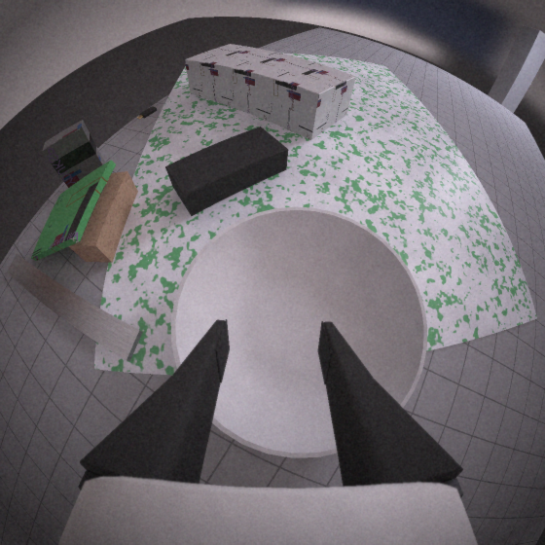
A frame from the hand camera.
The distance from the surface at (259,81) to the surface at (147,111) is 17.7 centimetres.
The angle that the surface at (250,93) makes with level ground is 90°.
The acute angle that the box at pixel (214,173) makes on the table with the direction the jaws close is 36°.
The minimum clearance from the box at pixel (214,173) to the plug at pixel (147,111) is 17.4 centimetres.
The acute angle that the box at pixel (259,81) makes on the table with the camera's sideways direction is 38°.
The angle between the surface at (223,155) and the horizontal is 0°.
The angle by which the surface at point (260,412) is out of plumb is 53°.
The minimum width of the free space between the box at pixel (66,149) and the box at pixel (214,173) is 10.2 centimetres.
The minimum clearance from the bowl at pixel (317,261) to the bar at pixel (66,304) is 4.4 centimetres.
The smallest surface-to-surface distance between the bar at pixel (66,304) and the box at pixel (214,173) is 10.7 centimetres.
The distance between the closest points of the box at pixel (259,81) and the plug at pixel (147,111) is 6.1 centimetres.
